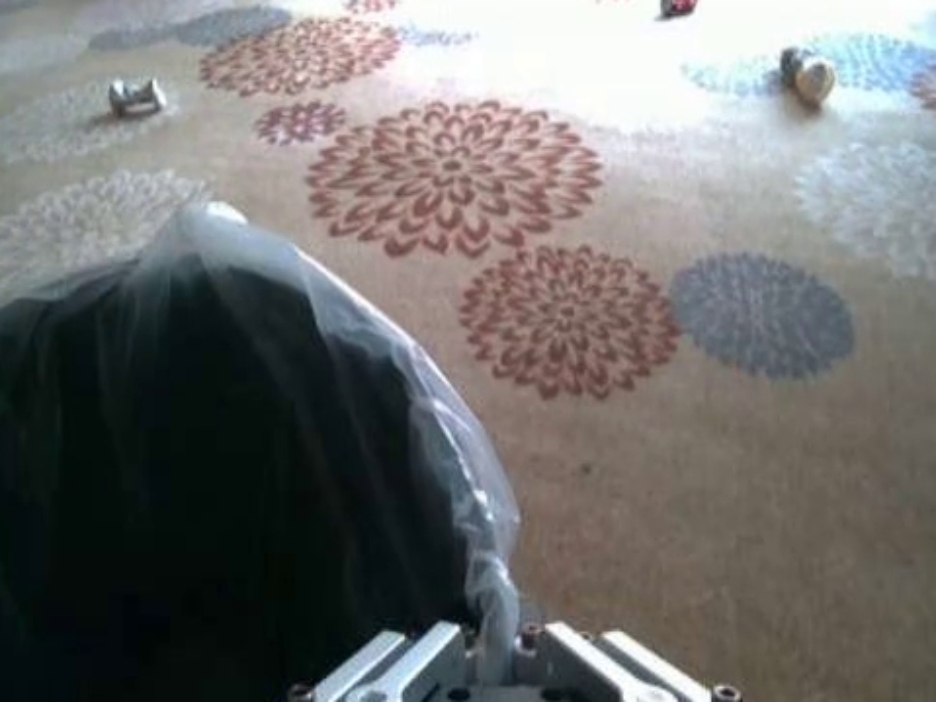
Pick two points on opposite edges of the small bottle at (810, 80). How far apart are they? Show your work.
Real size ≈ 12.3 cm
Edges: (781, 65), (831, 91)
Apparent size = √((831 − 781)² + (91 − 65)²) = 56 px
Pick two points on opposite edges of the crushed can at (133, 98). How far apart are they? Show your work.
Real size ≈ 12.9 cm
Edges: (108, 98), (165, 98)
Apparent size = 165 − 108 = 57 px
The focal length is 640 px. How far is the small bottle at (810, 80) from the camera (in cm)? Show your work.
Distance from the camera = focal length × real size ÷ apparent size = 640 × 12.3 ÷ 56 = 140.6 cm
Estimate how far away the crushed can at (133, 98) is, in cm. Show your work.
Distance from the camera = focal length × real size ÷ apparent size = 640 × 12.9 ÷ 57 = 144.8 cm
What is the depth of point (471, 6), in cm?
201.4
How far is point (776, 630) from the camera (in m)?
0.569
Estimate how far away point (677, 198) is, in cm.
110.8
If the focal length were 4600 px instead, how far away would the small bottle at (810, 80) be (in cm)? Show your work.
Distance from the camera = focal length × real size ÷ apparent size = 4600 × 12.3 ÷ 56 = 1010.4 cm
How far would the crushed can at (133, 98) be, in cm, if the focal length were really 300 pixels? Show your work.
Distance from the camera = focal length × real size ÷ apparent size = 300 × 12.9 ÷ 57 = 67.9 cm
